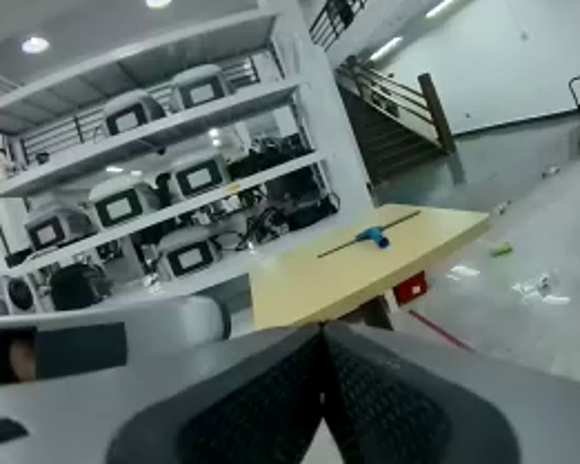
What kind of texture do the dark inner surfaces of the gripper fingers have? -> A bumpy, textured grid
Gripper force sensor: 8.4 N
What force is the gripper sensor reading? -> 8.4 N
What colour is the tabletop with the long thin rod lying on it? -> Pale yellow
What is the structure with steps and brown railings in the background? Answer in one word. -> Stairs
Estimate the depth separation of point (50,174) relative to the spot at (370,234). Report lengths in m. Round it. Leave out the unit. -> 0.6
